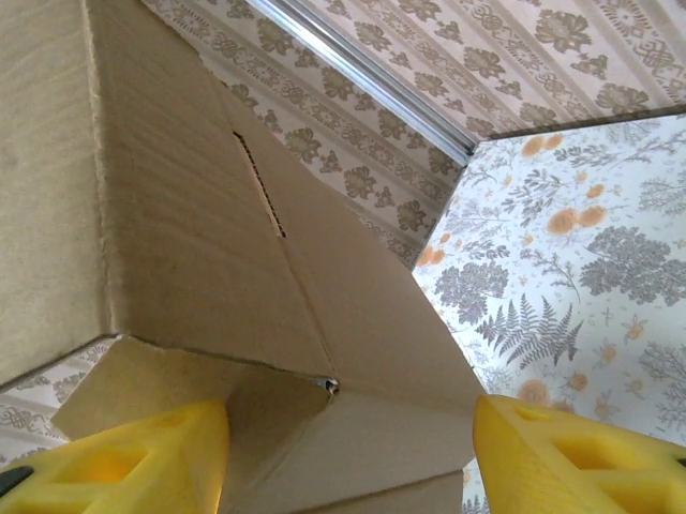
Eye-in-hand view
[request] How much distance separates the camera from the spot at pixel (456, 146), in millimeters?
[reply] 872 mm
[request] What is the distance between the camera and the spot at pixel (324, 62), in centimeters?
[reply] 76.9 cm
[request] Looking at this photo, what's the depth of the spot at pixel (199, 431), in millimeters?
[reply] 78 mm
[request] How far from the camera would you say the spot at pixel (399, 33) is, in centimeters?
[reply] 65.8 cm
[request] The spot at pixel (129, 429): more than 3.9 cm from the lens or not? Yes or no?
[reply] yes
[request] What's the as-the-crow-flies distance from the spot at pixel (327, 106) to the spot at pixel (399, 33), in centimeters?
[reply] 18.8 cm
